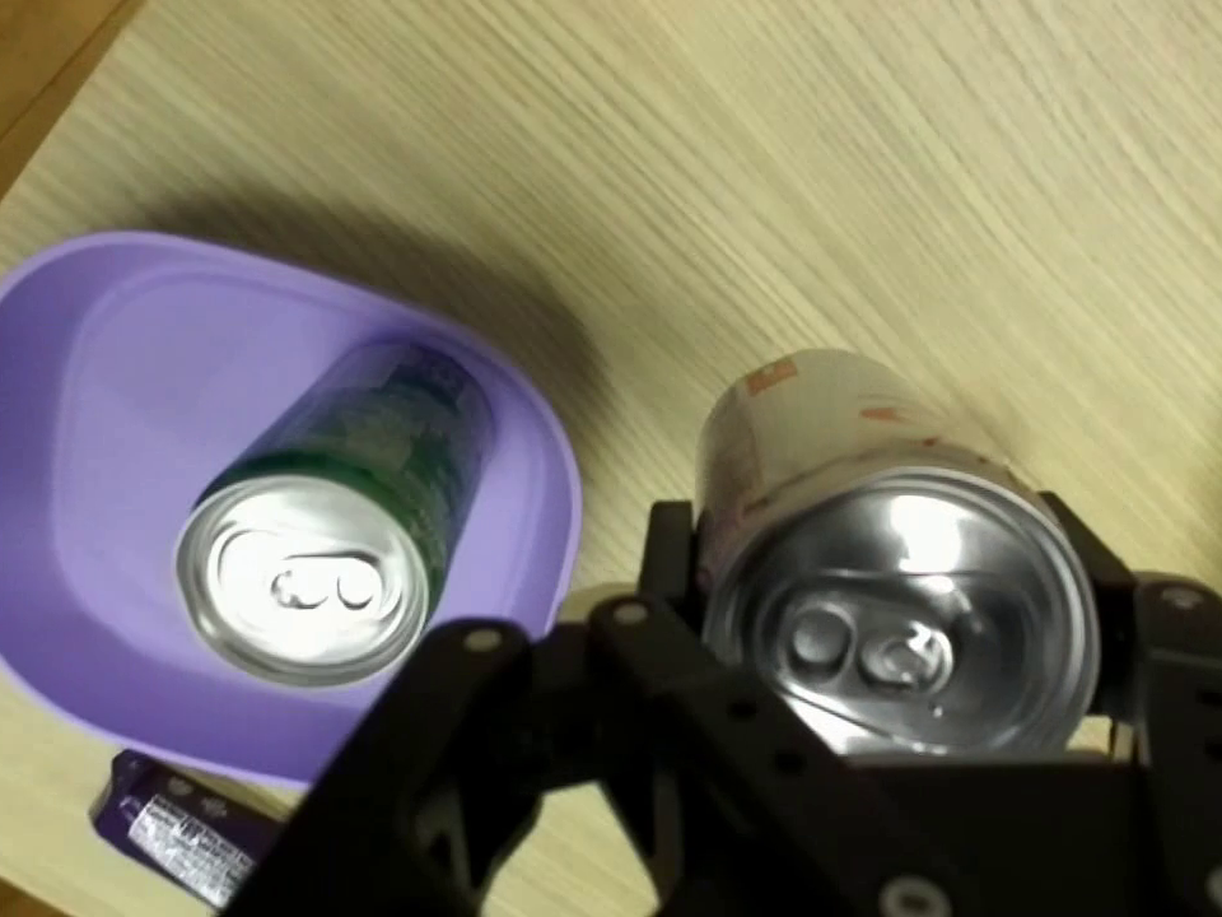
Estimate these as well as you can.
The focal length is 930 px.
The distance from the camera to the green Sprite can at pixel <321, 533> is 7.8 inches.
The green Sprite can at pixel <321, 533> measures 1.9 inches across.
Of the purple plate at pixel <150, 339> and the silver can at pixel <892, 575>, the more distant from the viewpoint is the purple plate.
